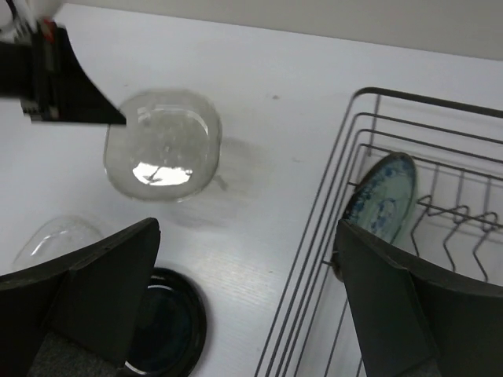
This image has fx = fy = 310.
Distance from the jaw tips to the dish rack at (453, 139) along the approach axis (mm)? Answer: 244
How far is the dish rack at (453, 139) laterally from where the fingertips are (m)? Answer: right by 0.275
